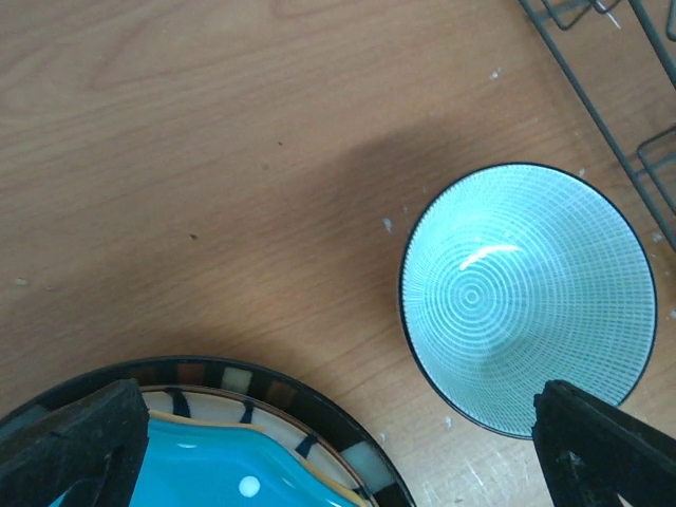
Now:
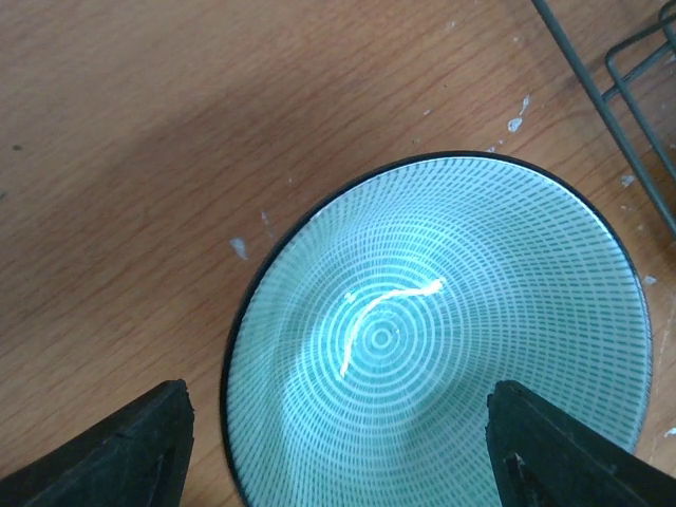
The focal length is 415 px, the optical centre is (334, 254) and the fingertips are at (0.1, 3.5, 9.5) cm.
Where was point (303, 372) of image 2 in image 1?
[422, 299]
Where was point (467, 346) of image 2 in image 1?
[530, 315]
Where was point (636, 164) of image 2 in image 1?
[664, 227]
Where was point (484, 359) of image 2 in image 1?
[542, 325]
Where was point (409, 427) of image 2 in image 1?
[485, 359]
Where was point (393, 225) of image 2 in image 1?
[490, 218]
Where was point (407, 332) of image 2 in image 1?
[489, 297]
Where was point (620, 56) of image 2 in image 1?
[648, 148]
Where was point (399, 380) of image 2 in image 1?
[481, 328]
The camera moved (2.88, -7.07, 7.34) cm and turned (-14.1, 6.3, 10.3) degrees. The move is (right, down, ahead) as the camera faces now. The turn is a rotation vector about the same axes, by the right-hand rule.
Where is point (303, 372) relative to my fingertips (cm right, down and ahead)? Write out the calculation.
Same point in image 1: (422, 299)
Lens distortion: small
Without the rotation = (422, 299) rotated by (14.1, -6.3, -10.3) degrees = (373, 185)
Parallax in y = 185 − 372 = -187 px
Pixels from centre = 185 − 254 = -69 px
Depth = (focal length × move down − pixels from centre × move ahead) / parallax = (415 × (-7.07) − (-69) × 7.34) / (-187) = (-2934.05 − (-506.46)) / (-187) = -2427.59 / (-187) = 13.0 cm
Right of the camera = (x − centre x) × depth / focal length = (303 − 334) × 13.0 / 415 = -1.0 cm
Down from the camera = (y − centre y) × depth / focal length = (372 − 254) × 13.0 / 415 = 3.7 cm
Offset = (right, down, depth) − fingertips = (-1.0, 3.7, 13.0) − (0.1, 3.5, 9.5) = (-1.1, 0.2, 3.5) cm
Between the fingers? no
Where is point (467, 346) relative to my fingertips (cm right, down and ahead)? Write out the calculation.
Same point in image 1: (530, 315)
Lens distortion: small
Without the rotation = (530, 315) rotated by (14.1, -6.3, -10.3) degrees = (476, 182)
Parallax in y = 182 − 346 = -164 px
Pixels from centre = 182 − 254 = -72 px
Depth = (focal length × move down − pixels from centre × move ahead) / parallax = (415 × (-7.07) − (-72) × 7.34) / (-164) = (-2934.05 − (-528.48)) / (-164) = -2405.57 / (-164) = 14.7 cm
Right of the camera = (x − centre x) × depth / focal length = (467 − 334) × 14.7 / 415 = 4.7 cm
Down from the camera = (y − centre y) × depth / focal length = (346 − 254) × 14.7 / 415 = 3.3 cm
Offset = (right, down, depth) − fingertips = (4.7, 3.3, 14.7) − (0.1, 3.5, 9.5) = (4.6, -0.2, 5.2) cm
Between the fingers? no
